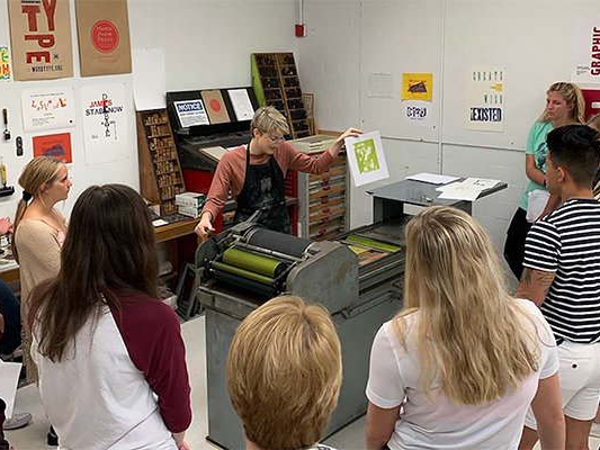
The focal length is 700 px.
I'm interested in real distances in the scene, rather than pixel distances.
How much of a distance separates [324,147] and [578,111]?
2019 millimetres

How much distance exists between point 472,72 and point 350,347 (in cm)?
282

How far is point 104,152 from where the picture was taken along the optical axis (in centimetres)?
507

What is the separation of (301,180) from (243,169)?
1817 millimetres

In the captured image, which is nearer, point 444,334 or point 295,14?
point 444,334

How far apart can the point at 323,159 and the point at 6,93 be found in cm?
209

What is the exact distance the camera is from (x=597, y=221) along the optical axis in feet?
7.97

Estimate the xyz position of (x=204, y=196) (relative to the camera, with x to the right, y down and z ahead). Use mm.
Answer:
(-728, -218, 5272)

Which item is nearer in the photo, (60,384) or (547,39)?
(60,384)

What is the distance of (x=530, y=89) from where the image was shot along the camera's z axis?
5.12 m

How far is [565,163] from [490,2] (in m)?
3.04

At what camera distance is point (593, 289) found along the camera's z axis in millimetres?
2465

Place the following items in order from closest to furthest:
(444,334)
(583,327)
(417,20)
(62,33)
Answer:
1. (444,334)
2. (583,327)
3. (62,33)
4. (417,20)

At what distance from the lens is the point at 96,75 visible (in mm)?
4935

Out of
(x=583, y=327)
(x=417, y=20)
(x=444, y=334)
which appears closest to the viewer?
(x=444, y=334)

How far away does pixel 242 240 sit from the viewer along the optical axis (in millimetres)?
3216

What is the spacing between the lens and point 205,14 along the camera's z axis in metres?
5.64

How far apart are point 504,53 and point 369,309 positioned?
8.67 ft

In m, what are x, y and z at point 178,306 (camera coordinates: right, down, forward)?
(-0.96, 0.64, 5.47)

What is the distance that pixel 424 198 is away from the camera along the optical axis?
3.82m

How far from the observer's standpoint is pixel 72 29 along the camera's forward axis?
4741 mm

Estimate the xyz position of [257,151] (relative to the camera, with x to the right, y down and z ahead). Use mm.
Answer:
(-251, -432, 4070)

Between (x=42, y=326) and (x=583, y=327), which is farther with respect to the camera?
(x=583, y=327)
